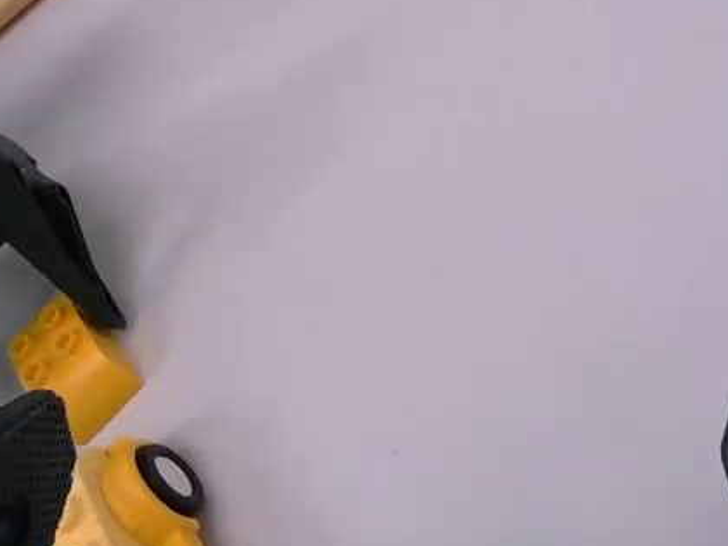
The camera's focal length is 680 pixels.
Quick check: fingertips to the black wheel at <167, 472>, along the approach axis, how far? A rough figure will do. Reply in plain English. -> Counting only the direction the gripper points, the black wheel at <167, 472> is ahead of the jaw tips by 0.09 meters.
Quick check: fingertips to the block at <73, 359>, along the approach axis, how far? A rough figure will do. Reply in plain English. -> Counting only the direction the gripper points, the block at <73, 359> is ahead of the jaw tips by 0.13 meters.
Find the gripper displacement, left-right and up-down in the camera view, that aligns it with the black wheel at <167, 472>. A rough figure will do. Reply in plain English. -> The in-plane displacement between the gripper axis and the black wheel at <167, 472> amounts to 0.07 meters to the left and 0.11 meters down.
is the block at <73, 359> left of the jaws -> yes
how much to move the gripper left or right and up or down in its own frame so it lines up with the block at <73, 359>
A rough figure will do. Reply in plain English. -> Aligning the claw with the block at <73, 359> in gripper coordinates takes 0.12 meters to the left and 0.10 meters down.
